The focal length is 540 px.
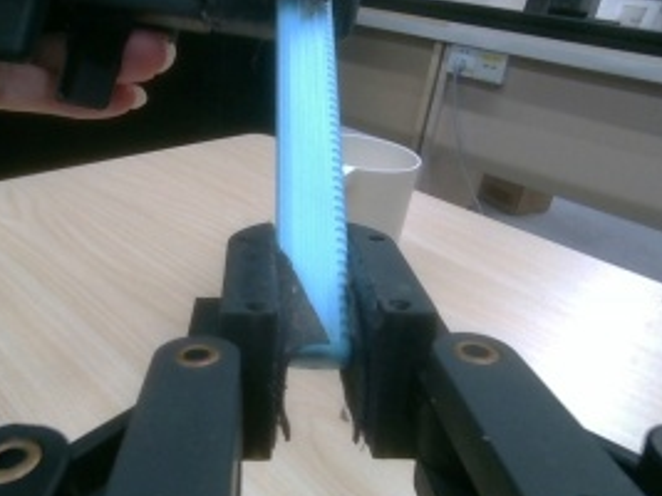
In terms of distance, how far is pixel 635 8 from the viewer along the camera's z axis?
1.682m

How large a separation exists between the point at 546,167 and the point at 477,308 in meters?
1.316

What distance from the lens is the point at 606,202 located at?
153.7cm

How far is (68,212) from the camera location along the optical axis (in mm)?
416

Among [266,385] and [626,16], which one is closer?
[266,385]

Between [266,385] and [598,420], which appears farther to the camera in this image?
[598,420]

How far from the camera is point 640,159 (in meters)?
1.453

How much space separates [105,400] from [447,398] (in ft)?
0.756

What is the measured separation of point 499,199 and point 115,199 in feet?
5.777

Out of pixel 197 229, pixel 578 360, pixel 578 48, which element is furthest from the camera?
pixel 578 48

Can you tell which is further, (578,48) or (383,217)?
(578,48)

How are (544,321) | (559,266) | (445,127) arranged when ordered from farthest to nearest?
(445,127)
(559,266)
(544,321)

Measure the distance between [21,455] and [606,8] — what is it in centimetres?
204.7

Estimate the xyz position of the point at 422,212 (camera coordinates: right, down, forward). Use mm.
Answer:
(86, -35, 535)

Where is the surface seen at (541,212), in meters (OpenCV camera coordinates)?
(0.863, -0.152, 2.378)

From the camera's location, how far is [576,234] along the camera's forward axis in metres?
2.282

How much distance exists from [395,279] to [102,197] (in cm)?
42.1

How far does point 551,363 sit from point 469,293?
0.251 feet

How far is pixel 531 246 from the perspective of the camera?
1.646 ft

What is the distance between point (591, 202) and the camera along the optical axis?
1.556 meters

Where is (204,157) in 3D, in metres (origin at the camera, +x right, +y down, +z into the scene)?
(-0.138, -0.098, 0.571)

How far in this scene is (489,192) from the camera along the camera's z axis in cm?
187.6

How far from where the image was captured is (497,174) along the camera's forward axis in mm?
1669
